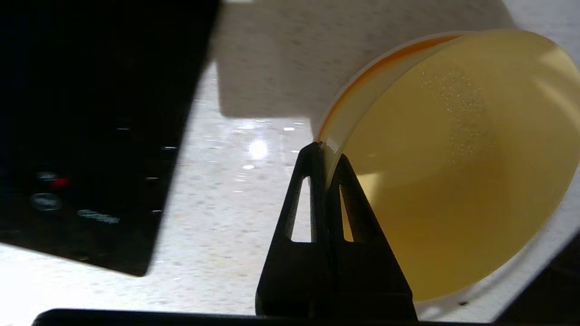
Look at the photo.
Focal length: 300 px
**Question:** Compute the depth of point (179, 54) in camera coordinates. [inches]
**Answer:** 6.1 inches.

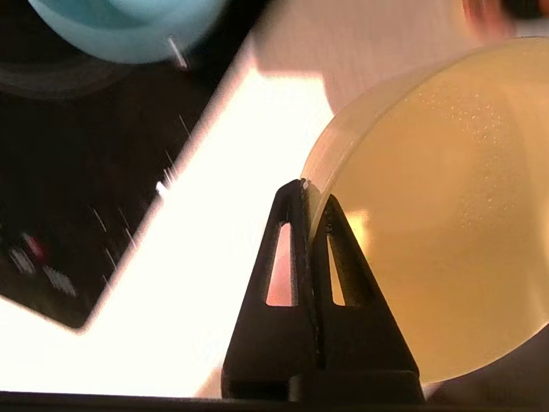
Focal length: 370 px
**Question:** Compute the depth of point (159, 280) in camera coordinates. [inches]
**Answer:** 11.7 inches.

